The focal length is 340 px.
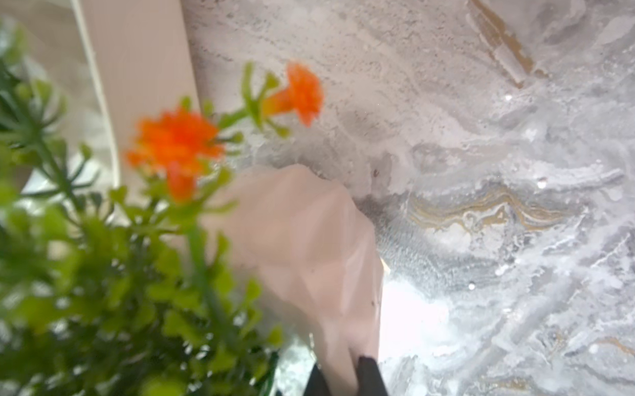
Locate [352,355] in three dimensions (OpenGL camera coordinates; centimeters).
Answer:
(1.0, -4.0, -9.6)

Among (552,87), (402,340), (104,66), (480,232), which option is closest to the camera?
(104,66)

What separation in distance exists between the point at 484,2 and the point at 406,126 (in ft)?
0.214

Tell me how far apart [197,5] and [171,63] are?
0.043m

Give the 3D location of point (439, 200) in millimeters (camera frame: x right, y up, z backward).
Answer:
(66, -1, -183)

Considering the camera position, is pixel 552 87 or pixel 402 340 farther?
pixel 402 340

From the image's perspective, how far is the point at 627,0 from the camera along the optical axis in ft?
0.463

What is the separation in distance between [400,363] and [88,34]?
0.710 ft

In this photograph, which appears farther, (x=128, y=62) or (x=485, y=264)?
(x=485, y=264)

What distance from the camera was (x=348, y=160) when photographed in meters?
0.190

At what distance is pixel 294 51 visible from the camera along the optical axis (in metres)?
0.184

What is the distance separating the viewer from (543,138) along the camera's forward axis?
0.163 m

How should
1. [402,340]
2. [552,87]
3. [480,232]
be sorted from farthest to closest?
[402,340] > [480,232] > [552,87]

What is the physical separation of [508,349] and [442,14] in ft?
0.568

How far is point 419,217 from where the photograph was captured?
0.616ft

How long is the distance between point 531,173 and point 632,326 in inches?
3.68

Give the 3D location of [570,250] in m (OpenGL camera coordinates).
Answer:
(0.132, -0.025, -0.171)

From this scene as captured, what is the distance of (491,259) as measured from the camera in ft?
0.600

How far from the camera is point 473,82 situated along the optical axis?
0.165 meters

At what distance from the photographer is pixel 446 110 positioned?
17.1 cm

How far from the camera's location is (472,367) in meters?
0.200

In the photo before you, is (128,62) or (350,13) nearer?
(128,62)

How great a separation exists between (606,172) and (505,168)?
0.046 m
